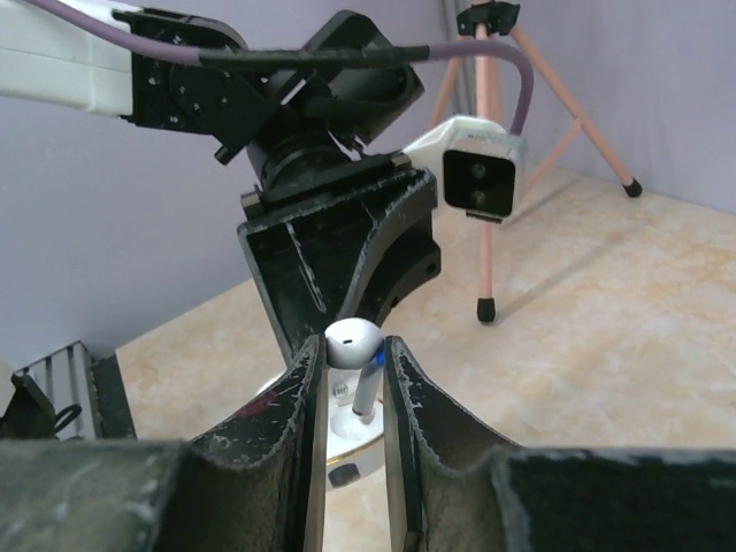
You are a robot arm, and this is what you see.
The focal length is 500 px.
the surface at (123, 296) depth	28.2 inches
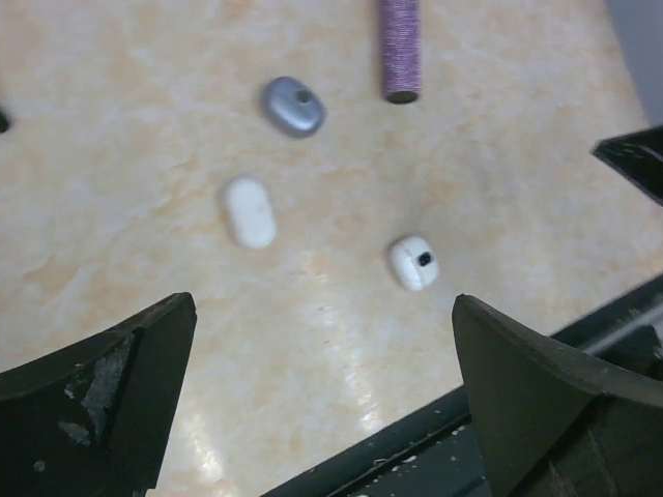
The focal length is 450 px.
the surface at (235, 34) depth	17.4 inches
